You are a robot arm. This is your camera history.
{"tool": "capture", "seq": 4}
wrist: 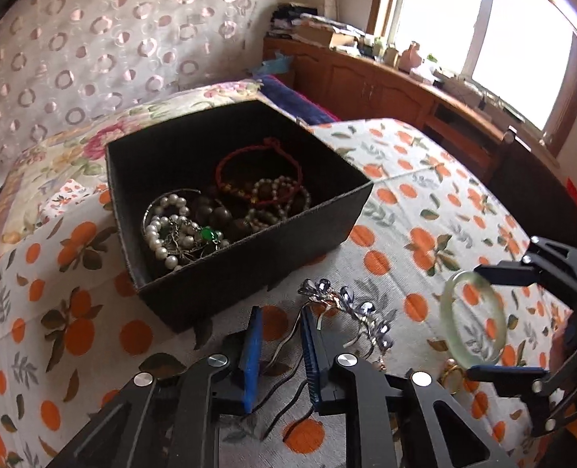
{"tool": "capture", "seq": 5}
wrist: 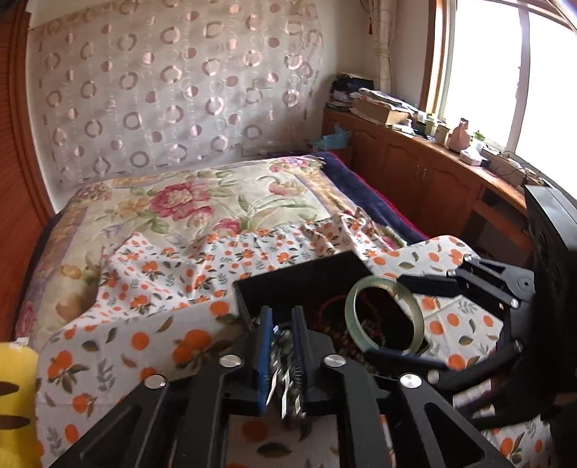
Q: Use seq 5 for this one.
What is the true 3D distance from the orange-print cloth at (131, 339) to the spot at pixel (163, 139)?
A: The distance is about 182.3 cm.
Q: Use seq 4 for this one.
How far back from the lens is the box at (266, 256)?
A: It's about 11.2 cm away.
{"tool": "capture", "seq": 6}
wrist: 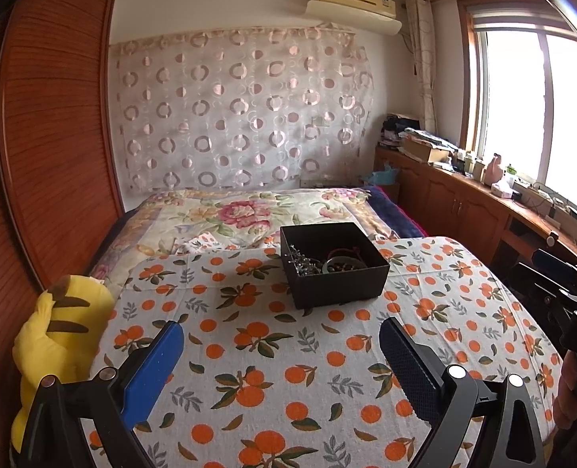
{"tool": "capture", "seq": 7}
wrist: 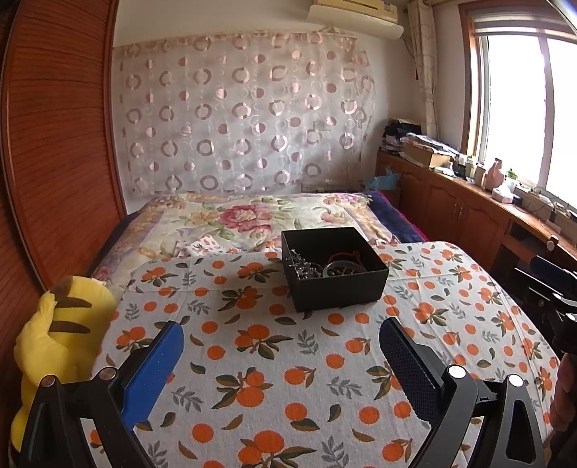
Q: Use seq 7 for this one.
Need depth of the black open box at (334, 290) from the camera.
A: Maybe 30.2 cm.
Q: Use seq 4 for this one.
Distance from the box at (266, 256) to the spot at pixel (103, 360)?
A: approx 11.4 cm
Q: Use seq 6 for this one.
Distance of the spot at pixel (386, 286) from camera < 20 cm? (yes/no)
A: No.
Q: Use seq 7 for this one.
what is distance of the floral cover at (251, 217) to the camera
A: Roughly 121.9 cm from the viewpoint.
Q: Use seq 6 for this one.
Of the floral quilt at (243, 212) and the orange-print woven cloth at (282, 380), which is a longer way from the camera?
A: The floral quilt lies farther out.
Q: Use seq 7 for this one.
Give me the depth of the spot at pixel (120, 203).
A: It's roughly 110.3 cm from the lens.
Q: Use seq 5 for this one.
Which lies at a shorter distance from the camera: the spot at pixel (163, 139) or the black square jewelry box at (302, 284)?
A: The black square jewelry box at (302, 284) sits closer.
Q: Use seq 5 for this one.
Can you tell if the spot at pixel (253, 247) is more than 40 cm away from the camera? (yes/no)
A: Yes.
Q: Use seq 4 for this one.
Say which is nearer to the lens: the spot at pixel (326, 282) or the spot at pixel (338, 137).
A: It looks like the spot at pixel (326, 282) is nearer.
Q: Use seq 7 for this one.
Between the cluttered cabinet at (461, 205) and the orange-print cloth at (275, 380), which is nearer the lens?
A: The orange-print cloth.
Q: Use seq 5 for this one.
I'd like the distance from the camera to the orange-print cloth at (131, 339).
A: It's about 19.6 cm away.
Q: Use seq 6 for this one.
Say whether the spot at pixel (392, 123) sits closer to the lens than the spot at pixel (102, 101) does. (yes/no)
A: No.
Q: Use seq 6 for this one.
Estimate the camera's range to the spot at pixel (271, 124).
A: Somewhere near 196.4 cm.
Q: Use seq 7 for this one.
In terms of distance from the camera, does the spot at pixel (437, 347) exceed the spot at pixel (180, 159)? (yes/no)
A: No.
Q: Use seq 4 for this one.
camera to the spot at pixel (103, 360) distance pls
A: Close to 9.6 cm.
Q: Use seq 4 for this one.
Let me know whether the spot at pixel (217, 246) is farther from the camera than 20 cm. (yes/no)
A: No.
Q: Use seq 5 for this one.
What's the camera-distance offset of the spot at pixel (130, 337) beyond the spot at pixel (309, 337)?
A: by 10.3 cm
